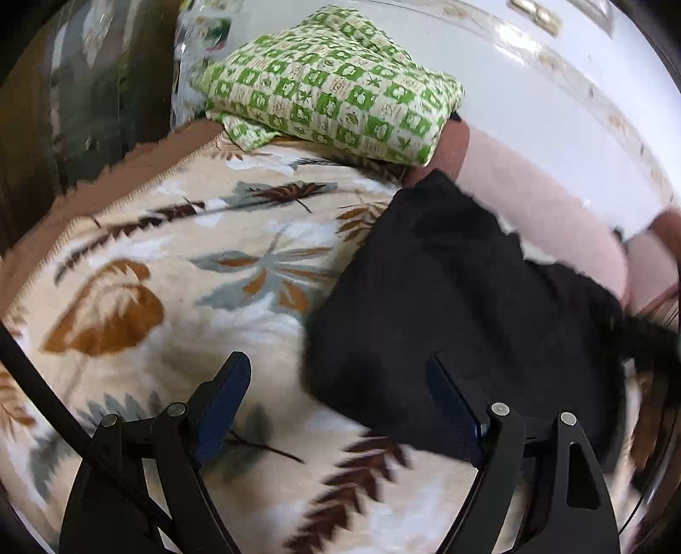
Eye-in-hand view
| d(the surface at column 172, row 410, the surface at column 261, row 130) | 52.7 cm |
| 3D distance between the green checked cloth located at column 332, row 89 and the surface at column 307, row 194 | 19.5 cm |
